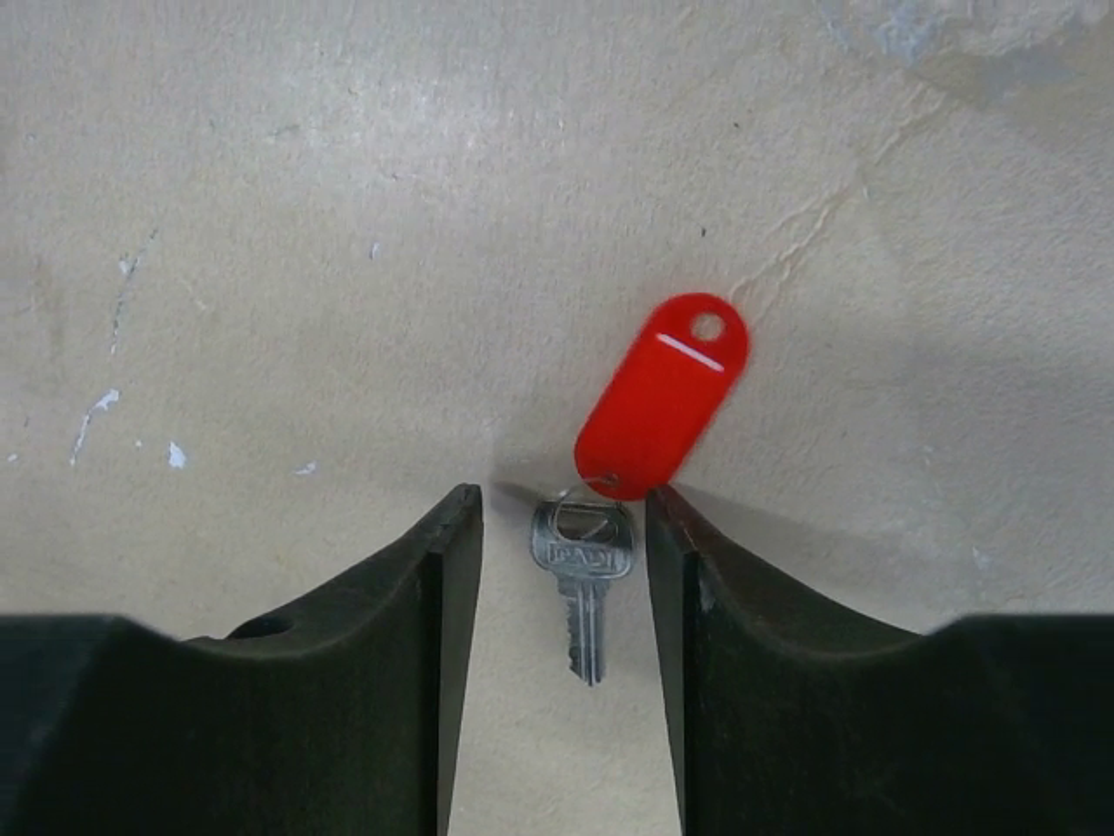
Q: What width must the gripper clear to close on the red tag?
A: roughly 21 mm
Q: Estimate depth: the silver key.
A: 160 mm or so.
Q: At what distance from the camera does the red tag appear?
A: Estimated at 137 mm.
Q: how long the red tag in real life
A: I'd say 50 mm.
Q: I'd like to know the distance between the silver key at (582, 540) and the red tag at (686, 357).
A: About 51 mm.
